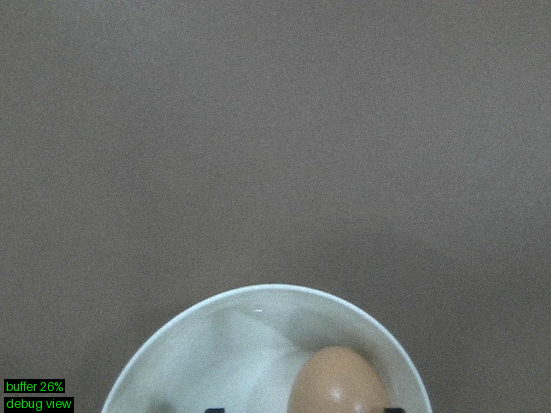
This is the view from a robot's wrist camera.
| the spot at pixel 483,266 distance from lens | 0.207 metres |
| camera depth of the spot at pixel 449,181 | 0.208 metres |
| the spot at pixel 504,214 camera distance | 0.211 metres |
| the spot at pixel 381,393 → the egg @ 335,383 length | 0.020 metres |
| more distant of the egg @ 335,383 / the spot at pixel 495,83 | the spot at pixel 495,83 |
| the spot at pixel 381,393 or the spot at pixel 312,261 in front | the spot at pixel 381,393 |
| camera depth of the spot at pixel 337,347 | 0.171 metres |
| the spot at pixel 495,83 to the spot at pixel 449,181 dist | 0.062 metres |
